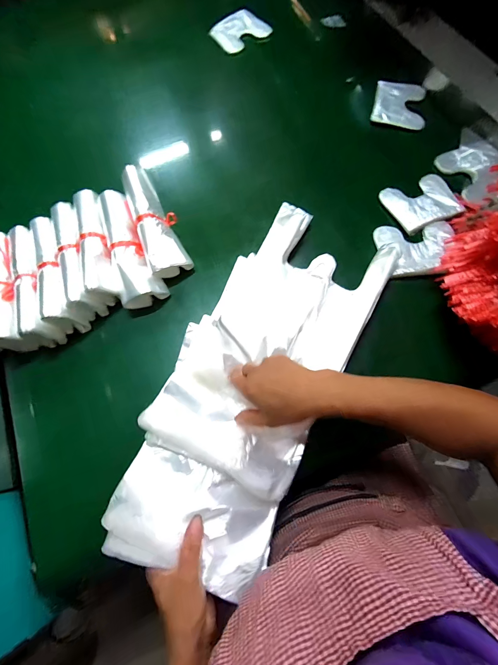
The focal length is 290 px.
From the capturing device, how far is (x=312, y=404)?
0.304 meters

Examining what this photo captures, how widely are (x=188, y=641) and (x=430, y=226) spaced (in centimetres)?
64.5

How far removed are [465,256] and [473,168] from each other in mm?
225

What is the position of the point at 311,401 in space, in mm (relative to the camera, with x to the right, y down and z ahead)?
(67, 74, 304)

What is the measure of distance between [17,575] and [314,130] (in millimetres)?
1171

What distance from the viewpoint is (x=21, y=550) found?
36.0 cm

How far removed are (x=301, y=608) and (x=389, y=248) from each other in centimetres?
43.1

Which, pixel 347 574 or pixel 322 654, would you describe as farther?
pixel 347 574

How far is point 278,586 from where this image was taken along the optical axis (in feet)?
0.799

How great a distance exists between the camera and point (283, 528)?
0.404 metres

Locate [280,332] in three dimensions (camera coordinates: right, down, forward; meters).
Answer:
(0.045, 0.000, 0.412)

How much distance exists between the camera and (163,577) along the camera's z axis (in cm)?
30.0

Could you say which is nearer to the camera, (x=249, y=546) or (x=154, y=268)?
(x=249, y=546)

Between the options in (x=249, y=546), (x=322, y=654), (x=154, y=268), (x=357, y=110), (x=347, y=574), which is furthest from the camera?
(x=357, y=110)

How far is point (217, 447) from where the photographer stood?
0.342 m

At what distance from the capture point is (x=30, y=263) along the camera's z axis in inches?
17.78

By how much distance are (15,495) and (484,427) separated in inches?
21.97

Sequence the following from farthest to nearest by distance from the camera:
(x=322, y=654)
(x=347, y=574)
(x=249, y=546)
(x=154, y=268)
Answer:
(x=154, y=268)
(x=249, y=546)
(x=347, y=574)
(x=322, y=654)

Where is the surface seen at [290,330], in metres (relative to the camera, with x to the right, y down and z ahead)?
(0.060, -0.003, 0.409)

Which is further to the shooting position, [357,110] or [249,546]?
[357,110]

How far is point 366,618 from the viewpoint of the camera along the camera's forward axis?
0.614 ft

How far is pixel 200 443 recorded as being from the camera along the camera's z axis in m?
0.348

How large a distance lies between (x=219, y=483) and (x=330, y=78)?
0.990 meters
